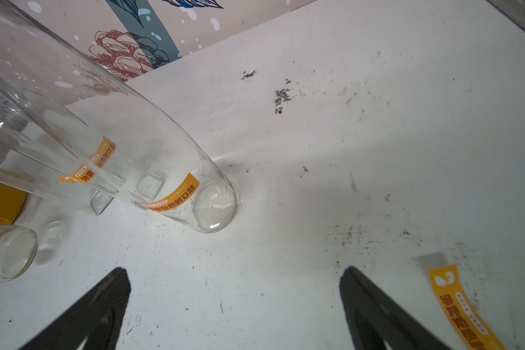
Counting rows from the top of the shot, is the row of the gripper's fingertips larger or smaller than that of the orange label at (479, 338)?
Smaller.
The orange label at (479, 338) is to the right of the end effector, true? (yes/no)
Yes.
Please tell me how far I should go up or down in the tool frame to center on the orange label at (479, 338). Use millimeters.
Down: 93 mm.
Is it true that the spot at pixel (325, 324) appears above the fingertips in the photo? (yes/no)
No.
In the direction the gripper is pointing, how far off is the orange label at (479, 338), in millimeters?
24 mm.
